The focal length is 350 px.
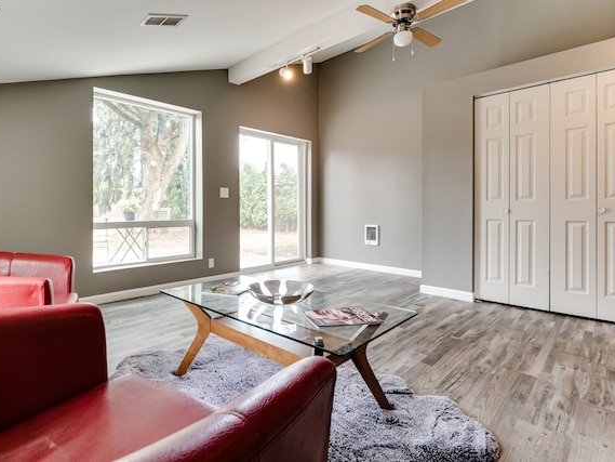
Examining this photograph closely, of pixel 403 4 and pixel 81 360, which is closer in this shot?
pixel 81 360

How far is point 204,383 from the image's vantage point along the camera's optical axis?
1.94 m

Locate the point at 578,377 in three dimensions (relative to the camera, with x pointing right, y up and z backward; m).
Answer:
(1.63, -0.88, -2.13)

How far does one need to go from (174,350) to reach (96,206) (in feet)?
6.78

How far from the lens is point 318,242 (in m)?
6.35

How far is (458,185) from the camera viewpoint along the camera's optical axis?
3869 millimetres

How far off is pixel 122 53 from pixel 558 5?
453 cm

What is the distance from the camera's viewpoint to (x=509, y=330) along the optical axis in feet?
9.65

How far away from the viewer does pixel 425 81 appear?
493 centimetres

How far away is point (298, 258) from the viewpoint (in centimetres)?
619

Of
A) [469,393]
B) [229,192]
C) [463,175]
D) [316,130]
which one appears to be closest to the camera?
[469,393]

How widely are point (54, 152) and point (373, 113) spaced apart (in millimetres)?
4307

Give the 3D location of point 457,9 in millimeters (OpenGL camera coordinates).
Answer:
(1926, 2850, -4509)

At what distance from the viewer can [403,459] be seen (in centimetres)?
138

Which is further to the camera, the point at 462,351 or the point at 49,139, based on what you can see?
the point at 49,139

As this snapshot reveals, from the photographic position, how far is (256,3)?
9.54 ft

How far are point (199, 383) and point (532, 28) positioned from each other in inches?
193

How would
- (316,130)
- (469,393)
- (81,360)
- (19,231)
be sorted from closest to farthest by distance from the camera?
(81,360) → (469,393) → (19,231) → (316,130)

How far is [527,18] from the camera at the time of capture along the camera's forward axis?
4.01 meters

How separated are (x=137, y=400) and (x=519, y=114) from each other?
3970 millimetres

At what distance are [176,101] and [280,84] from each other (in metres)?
2.00

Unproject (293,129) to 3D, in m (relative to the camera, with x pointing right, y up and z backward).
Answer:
(-0.24, 1.71, -5.80)

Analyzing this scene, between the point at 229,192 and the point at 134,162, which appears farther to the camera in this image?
the point at 229,192
